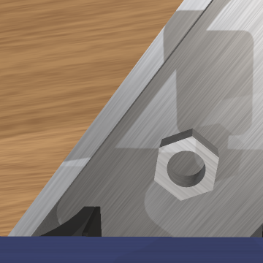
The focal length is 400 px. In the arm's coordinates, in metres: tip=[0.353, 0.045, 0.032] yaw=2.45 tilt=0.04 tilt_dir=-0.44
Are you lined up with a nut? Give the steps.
Nut: at (184, 182)
Spot straight below the gripper: (188, 145)
Error right in the picture ≈ -0.002 m
Error up in the picture ≈ -0.018 m
Picture right, in the arm's axes = (cos(yaw), sin(yaw)) = (cos(2.45), sin(2.45)) = (-0.770, 0.638)
Picture up, in the arm's axes = (-sin(yaw), cos(yaw)) = (-0.638, -0.770)
Move = error right × picture right + error up × picture up = -0.002 × (-0.770, 0.638) + (-0.018) × (-0.638, -0.770) = (0.013, 0.013) m
New position = tip + move = (0.353, 0.045) + (0.013, 0.013) = (0.366, 0.058) m
Length of the move = √(0.013² + 0.013²) = 0.018 m
Lined up (within 0.02 m)? 0.018 < 0.02, so yes
